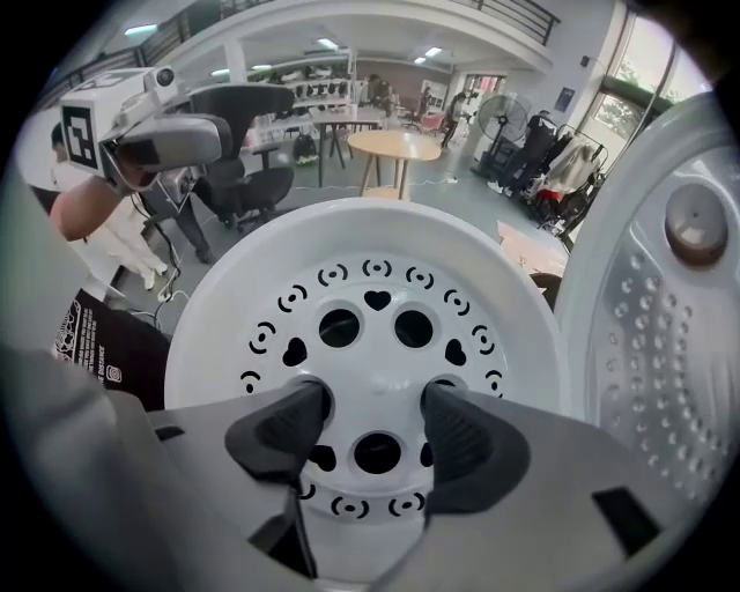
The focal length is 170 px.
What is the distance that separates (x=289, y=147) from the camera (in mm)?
2200

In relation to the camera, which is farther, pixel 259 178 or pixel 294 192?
pixel 294 192

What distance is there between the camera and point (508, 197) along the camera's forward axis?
2582 mm

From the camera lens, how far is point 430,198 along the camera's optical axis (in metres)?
2.16

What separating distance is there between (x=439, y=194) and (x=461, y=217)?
55.1 cm

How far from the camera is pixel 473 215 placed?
6.833ft

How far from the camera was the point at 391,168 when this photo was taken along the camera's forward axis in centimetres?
237.3

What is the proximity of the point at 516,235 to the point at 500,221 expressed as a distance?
12.15 inches

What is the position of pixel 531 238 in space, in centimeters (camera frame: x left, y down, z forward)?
(-236.1, -92.1, 203.3)

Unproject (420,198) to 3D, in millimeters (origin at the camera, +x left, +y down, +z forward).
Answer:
(-626, -1367, 2127)

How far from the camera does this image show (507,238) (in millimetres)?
1933

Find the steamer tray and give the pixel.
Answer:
(370, 283)

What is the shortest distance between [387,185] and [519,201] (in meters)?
2.74

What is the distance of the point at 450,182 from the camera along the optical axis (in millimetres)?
2508

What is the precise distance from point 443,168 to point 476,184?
0.71m

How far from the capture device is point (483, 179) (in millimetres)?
2818

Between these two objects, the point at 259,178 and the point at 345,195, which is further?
the point at 345,195
